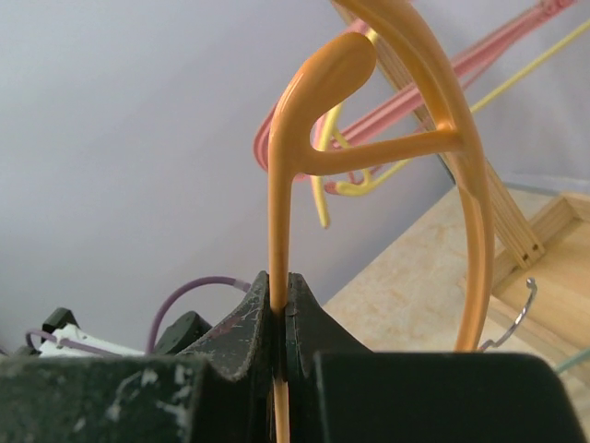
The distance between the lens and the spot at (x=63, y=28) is 72 centimeters.
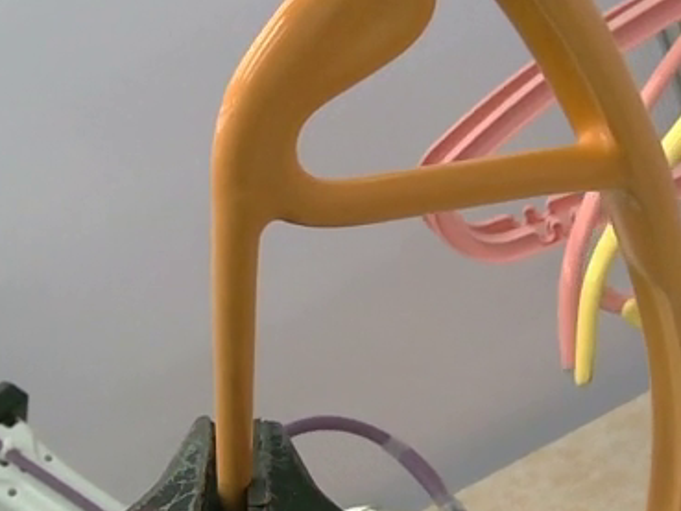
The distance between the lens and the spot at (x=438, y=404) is 95 centimeters.
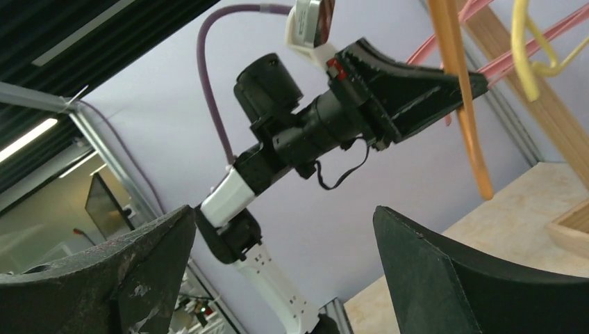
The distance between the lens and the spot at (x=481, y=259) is 8 centimeters.
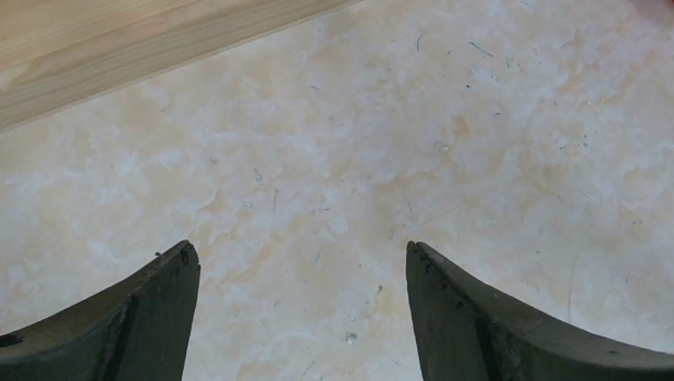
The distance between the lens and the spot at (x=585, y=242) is 39 centimeters.
